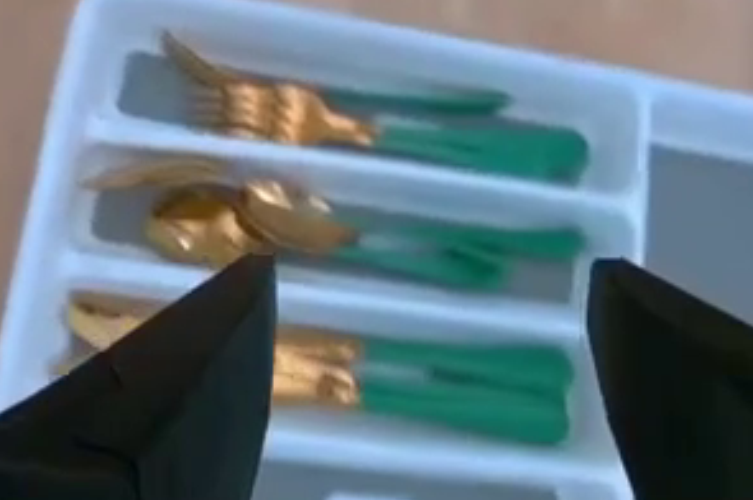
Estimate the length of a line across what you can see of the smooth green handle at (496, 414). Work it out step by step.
Real size ≈ 9.5 cm
Edge pixels: (364, 394), (569, 425)
Size in the image = √((569 − 364)² + (425 − 394)²) = 207 px
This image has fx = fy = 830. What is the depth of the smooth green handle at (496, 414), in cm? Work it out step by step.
Distance = focal length × real size / size in the image = 830 × 9.5 / 207 = 38.1 cm
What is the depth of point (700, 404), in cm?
7.8
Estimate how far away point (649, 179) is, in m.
0.424
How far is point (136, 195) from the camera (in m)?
0.376
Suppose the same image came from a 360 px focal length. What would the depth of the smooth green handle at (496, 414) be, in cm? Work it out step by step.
Distance = focal length × real size / size in the image = 360 × 9.5 / 207 = 16.5 cm
